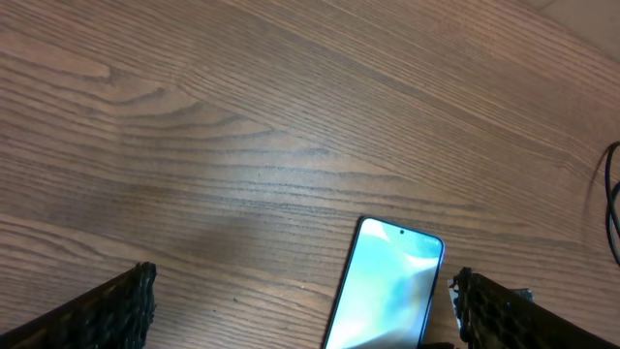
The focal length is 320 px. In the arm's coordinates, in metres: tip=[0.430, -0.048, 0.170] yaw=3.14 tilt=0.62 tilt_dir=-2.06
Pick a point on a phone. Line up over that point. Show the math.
Phone: pixel (382, 308)
Where the gripper would land: (241, 230)
Gap right in the image ≈ 0.129 m
Gap up in the image ≈ -0.074 m
Image right, in the arm's axes = (cos(yaw), sin(yaw)) = (cos(3.14), sin(3.14)) = (-1.000, 0.002)
Image up, in the arm's axes = (-sin(yaw), cos(yaw)) = (-0.002, -1.000)
Move = gap right × image right + gap up × image up = 0.129 × (-1.000, 0.002) + (-0.074) × (-0.002, -1.000) = (-0.129, 0.074) m
Goal = tip + move = (0.430, -0.048) + (-0.129, 0.074) = (0.301, 0.026) m
Length of the move = √((-0.129)² + 0.074²) = 0.149 m
Lined up before moving (within 0.02 m)? 0.149 ≥ 0.02, so no
